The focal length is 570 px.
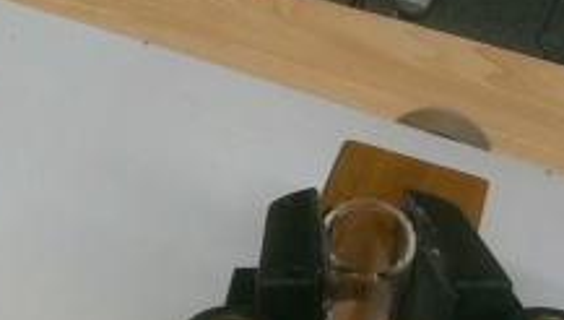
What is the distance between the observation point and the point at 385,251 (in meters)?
0.093

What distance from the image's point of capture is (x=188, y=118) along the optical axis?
26.0cm

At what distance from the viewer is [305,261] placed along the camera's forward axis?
78 mm

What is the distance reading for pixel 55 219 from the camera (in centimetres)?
22.5

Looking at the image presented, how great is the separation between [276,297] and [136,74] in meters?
0.224

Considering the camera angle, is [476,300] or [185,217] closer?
[476,300]

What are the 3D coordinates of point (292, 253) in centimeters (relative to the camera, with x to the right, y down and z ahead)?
(0.2, 1.3, 8.0)

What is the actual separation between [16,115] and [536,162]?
0.795 feet

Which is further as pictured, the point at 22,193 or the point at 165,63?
the point at 165,63

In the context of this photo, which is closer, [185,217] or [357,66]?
[185,217]

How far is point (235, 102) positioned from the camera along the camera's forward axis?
10.44 inches

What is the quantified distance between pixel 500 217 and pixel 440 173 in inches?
4.30

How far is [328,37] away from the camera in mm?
327

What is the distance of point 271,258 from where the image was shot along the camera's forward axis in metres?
0.080

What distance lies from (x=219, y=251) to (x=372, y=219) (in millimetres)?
131

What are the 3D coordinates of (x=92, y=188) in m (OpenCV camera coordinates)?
(-0.078, 0.012, 0.235)

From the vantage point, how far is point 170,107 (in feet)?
0.865

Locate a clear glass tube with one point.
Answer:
(365, 290)
